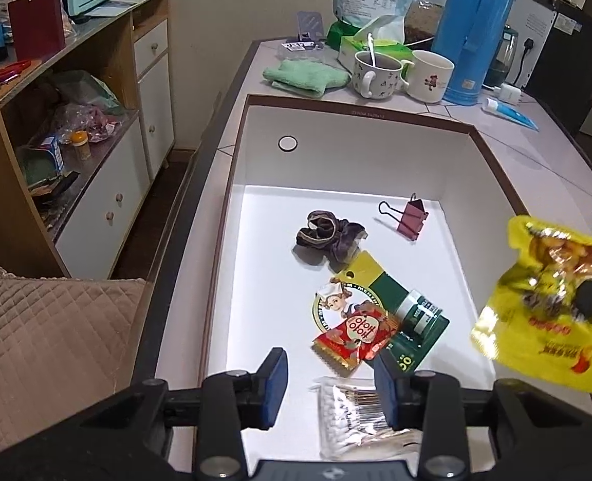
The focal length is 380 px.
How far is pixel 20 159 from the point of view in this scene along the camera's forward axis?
0.761 meters

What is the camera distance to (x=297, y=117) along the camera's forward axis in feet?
1.237

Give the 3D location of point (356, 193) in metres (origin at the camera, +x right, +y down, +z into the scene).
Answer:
(0.071, -0.055, 0.447)

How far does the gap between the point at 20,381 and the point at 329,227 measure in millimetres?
638

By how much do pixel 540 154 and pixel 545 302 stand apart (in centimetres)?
58.4

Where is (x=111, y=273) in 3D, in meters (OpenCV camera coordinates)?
(-0.572, 0.093, 1.089)

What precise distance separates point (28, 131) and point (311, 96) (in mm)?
836

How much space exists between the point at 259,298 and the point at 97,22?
0.875m

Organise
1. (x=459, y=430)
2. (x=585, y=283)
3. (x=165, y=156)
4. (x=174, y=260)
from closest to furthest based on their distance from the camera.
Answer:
(x=459, y=430) → (x=585, y=283) → (x=174, y=260) → (x=165, y=156)

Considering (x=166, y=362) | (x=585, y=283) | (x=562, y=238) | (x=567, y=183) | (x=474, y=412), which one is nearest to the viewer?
(x=474, y=412)

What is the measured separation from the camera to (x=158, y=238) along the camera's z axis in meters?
1.281

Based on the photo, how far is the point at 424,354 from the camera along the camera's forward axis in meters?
0.314

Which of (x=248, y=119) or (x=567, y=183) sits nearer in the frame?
(x=248, y=119)

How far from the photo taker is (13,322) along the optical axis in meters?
0.614

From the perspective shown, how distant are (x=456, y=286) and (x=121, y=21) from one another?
3.541ft

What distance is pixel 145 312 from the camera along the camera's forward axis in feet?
1.059

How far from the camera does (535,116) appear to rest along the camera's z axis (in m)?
0.746

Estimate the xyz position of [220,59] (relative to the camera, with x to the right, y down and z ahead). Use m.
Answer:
(-0.291, -0.674, 1.301)

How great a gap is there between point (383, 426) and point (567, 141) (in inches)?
31.56

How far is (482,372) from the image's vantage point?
305 millimetres

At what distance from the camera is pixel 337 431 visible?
24.5cm

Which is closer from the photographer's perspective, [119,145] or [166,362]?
[166,362]

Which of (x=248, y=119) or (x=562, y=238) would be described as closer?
(x=562, y=238)
